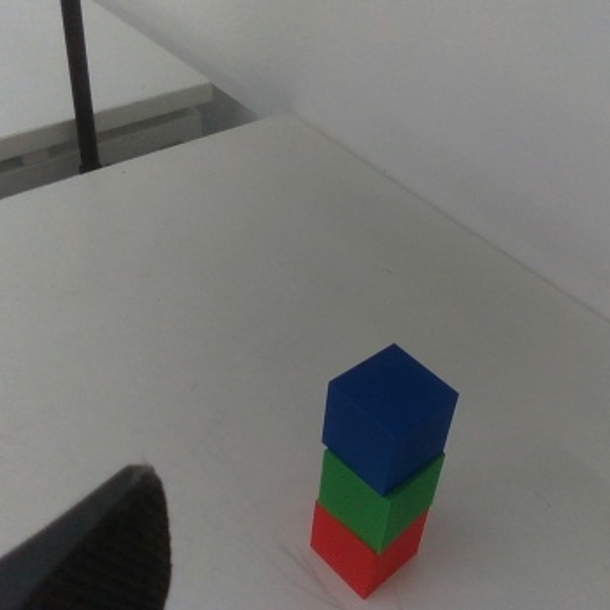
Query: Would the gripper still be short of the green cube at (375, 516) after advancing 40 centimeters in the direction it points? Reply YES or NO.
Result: NO.
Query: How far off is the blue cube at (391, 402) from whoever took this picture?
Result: ~40.8 centimeters.
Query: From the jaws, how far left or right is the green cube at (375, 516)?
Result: Left 0.5 centimeters.
